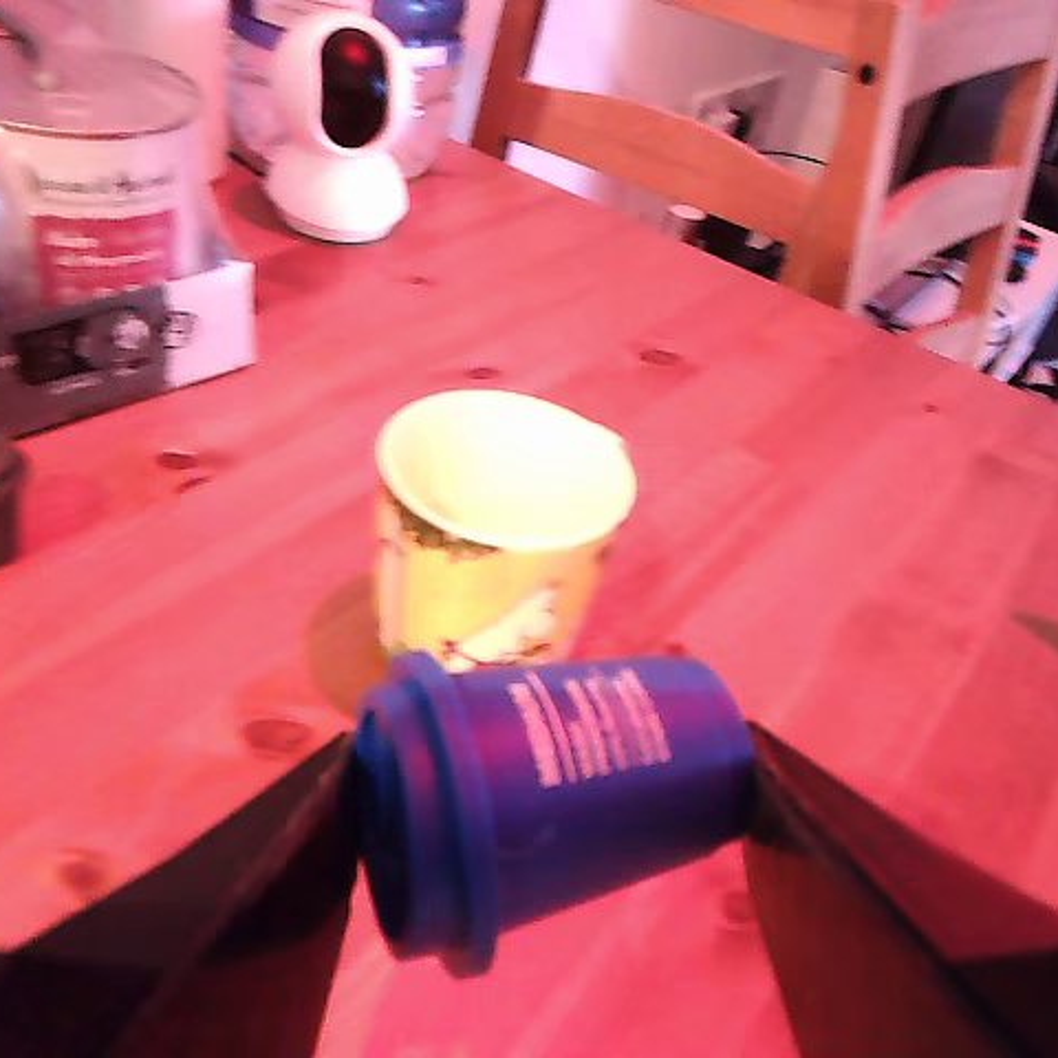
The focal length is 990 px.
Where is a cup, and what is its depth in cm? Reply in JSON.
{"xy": [505, 490], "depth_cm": 36.1}
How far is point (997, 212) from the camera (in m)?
0.86
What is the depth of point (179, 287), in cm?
42.0
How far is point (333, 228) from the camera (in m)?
0.58
